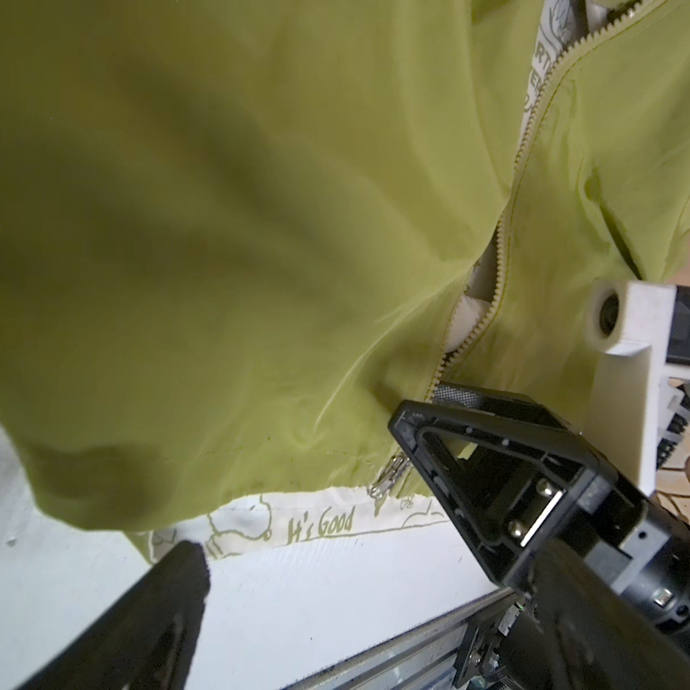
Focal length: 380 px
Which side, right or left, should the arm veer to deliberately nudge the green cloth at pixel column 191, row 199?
Left
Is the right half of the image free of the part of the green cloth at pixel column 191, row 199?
Yes
